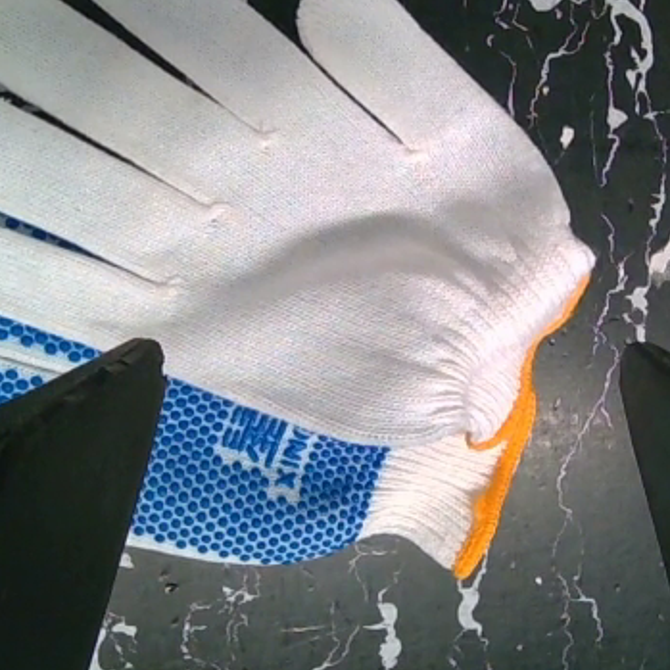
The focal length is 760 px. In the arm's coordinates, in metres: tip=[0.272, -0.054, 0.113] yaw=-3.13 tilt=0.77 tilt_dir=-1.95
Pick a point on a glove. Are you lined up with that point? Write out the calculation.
Glove: at (338, 239)
Where the gripper would land, going straight down: (304, 287)
Error right in the picture ≈ 0.014 m
Error up in the picture ≈ 0.012 m
Picture right, in the arm's axes = (cos(yaw), sin(yaw)) = (cos(-3.13), sin(-3.13)) = (-1.000, -0.012)
Picture up, in the arm's axes = (-sin(yaw), cos(yaw)) = (0.012, -1.000)
Move = error right × picture right + error up × picture up = 0.014 × (-1.000, -0.012) + 0.012 × (0.012, -1.000) = (-0.014, -0.012) m
New position = tip + move = (0.272, -0.054) + (-0.014, -0.012) = (0.258, -0.066) m
Length of the move = √((-0.014)² + (-0.012)²) = 0.018 m
Lined up (within 0.02 m)? 0.018 < 0.02, so yes
